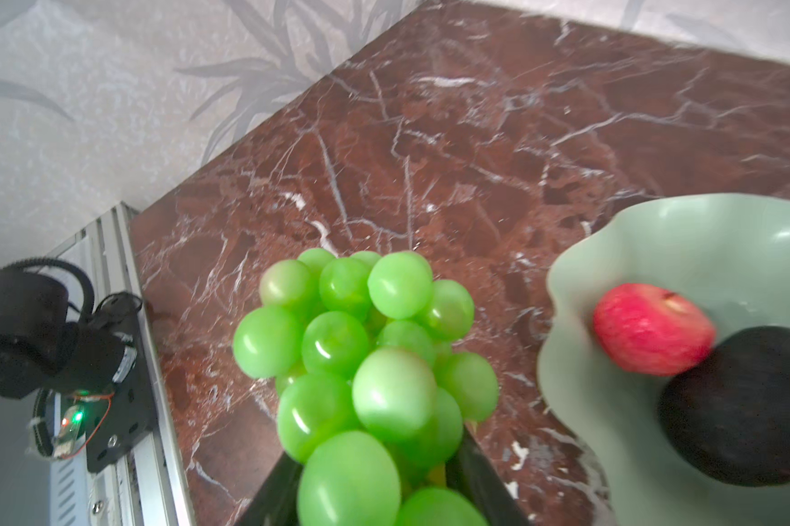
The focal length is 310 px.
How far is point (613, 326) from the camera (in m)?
0.21
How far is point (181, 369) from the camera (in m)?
0.34
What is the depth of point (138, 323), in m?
0.39
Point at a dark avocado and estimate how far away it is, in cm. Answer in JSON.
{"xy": [742, 409], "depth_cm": 16.2}
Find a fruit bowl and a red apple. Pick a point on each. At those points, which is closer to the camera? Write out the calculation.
Fruit bowl: at (730, 249), depth ≈ 21.4 cm
Red apple: at (654, 332), depth ≈ 19.0 cm
Depths: 19.0 < 21.4
Answer: red apple
